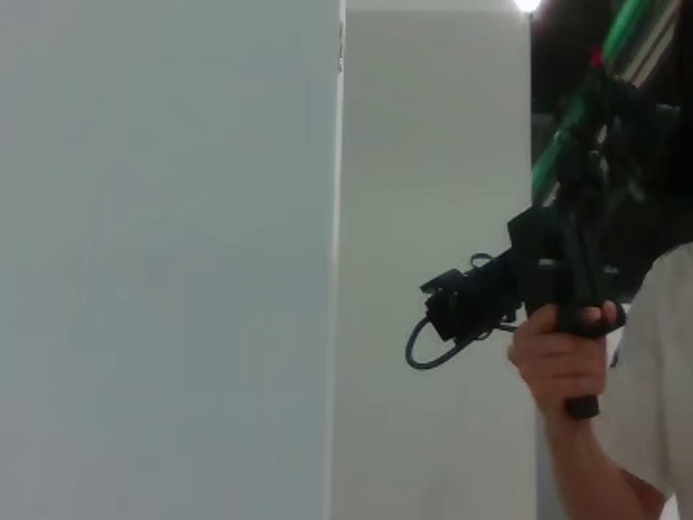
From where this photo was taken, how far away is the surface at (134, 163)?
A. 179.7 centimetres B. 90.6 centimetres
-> B.
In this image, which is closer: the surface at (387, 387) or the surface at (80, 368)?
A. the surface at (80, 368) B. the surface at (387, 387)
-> A.
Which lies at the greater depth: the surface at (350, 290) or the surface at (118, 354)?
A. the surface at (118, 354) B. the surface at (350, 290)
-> B.
